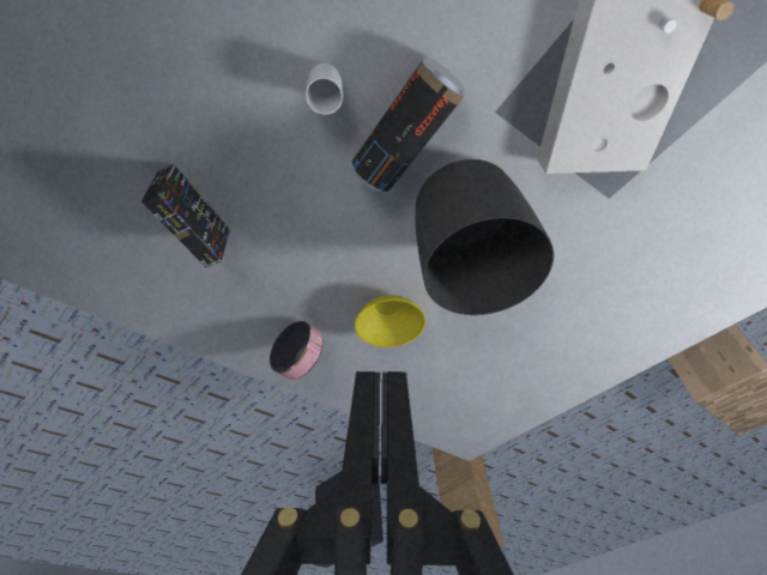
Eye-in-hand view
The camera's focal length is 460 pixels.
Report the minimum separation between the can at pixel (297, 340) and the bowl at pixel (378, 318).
around 2.0 in
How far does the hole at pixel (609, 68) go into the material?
around 0.2 in
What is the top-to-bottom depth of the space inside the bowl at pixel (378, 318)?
around 1.5 in
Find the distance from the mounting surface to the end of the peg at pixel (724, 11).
around 1.0 in
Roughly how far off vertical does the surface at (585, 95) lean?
around 90 degrees
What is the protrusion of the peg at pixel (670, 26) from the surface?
around 0.4 in
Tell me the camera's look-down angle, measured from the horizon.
around 46 degrees
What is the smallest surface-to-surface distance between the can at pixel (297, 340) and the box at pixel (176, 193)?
around 7.0 in
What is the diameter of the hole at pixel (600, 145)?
around 0.6 in
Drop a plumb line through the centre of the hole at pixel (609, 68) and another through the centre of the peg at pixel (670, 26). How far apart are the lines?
around 2.2 in
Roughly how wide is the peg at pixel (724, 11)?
around 0.5 in
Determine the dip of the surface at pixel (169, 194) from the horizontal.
around 89 degrees
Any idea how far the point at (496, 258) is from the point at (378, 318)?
around 8.3 in
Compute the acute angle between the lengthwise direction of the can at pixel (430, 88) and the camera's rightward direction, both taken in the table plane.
around 55 degrees
